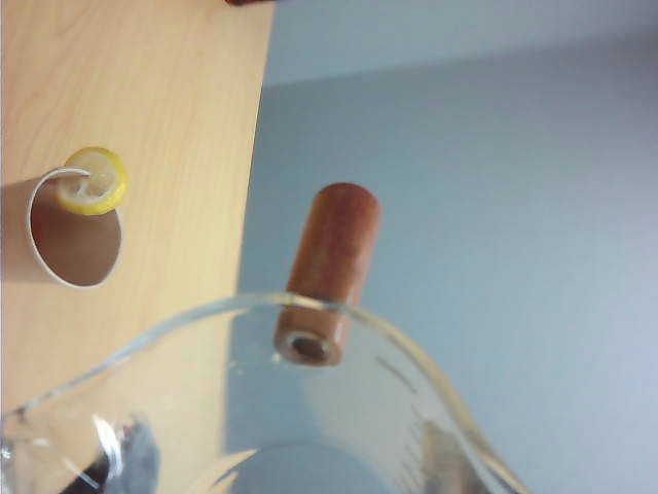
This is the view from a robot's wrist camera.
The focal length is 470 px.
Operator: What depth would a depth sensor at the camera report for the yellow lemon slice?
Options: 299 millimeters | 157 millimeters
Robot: 299 millimeters
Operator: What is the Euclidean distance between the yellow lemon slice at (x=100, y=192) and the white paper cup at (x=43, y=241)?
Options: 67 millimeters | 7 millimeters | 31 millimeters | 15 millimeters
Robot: 67 millimeters
